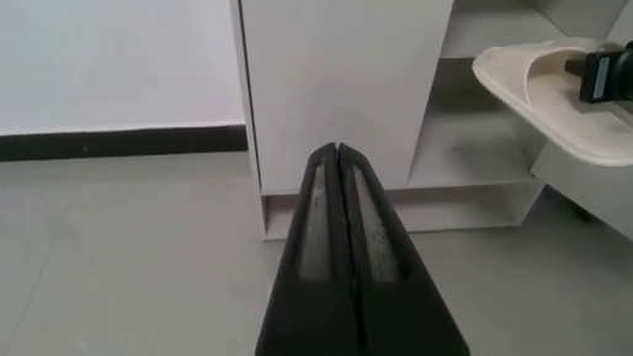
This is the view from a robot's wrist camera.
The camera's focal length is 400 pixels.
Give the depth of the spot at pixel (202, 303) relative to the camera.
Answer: 63.5 cm
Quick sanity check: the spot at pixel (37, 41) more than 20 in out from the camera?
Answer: Yep
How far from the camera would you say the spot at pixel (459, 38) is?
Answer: 56.2 cm
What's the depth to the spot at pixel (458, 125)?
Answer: 71.8 cm
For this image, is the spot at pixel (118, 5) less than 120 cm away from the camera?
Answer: Yep
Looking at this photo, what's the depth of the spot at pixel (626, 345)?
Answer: 63.7 cm
